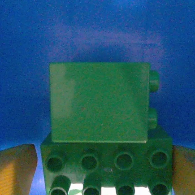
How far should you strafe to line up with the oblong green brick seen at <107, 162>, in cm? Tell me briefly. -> Probably 0.3 centimeters to the right.
